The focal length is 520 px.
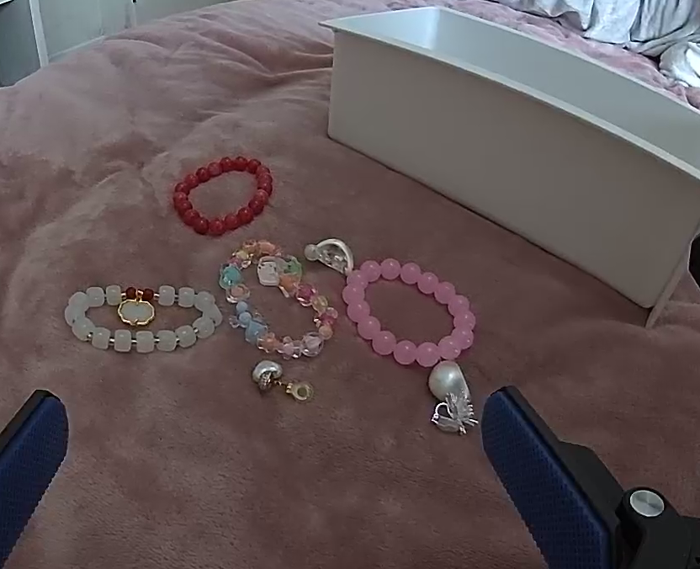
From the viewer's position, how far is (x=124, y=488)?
0.171 meters

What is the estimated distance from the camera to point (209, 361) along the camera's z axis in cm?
23.1

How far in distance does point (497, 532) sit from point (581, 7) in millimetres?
1031

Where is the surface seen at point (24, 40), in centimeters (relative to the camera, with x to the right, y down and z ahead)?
(-107.4, -82.1, 134.5)

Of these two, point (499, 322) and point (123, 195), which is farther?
point (123, 195)

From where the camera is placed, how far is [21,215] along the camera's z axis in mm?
282

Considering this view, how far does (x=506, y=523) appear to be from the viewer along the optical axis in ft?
0.620

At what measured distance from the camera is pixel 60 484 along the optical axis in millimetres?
164

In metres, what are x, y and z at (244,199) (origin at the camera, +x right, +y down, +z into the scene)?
(-0.068, -0.055, 0.327)

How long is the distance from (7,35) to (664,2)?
194.4 centimetres

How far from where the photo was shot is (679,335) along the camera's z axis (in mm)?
272

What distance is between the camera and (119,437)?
18.7 cm

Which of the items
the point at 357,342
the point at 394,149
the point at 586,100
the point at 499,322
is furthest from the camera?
the point at 586,100

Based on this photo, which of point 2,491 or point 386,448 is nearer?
point 2,491

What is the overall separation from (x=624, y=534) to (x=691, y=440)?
0.197 metres

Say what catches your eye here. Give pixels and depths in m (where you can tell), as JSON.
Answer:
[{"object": "pink translucent round-bead bracelet", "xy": [409, 313]}, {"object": "small silver shell-shaped earring", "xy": [331, 252], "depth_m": 0.298}, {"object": "long white rectangular plastic tray", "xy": [518, 140], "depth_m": 0.299}, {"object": "gold clasp", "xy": [296, 391], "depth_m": 0.228}, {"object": "silver pearl-and-flower charm", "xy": [451, 403], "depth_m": 0.234}, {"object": "red round-bead bracelet", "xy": [224, 197]}]

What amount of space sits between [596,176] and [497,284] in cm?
8.8

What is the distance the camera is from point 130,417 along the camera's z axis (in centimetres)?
19.6
